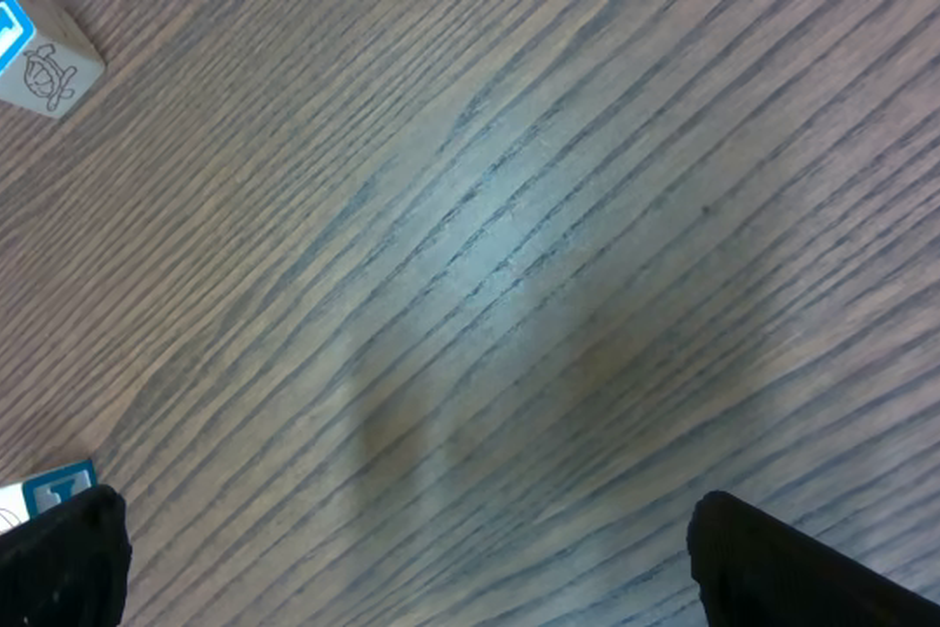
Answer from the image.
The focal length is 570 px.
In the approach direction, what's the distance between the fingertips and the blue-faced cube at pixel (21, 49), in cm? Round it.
The blue-faced cube at pixel (21, 49) is 14 cm ahead.

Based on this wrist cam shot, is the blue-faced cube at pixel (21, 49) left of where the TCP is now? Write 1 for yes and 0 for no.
1

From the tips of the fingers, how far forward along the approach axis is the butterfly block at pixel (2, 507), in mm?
The butterfly block at pixel (2, 507): 74 mm.

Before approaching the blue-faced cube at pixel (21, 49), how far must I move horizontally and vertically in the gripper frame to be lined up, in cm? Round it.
To line the gripper up with the blue-faced cube at pixel (21, 49) in its own frame, it should move 14 cm to the left and 7 cm up.

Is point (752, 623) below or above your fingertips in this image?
Point (752, 623) appears below the fingertips in the image.

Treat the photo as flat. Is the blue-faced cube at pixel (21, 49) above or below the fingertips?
In the photo, the blue-faced cube at pixel (21, 49) is above the fingertips.

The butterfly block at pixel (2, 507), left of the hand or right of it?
That's left.

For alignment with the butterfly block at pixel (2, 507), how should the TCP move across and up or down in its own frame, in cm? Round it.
To center the butterfly block at pixel (2, 507) on the tool axis, the gripper moves 14 cm to the left and 7 cm down.

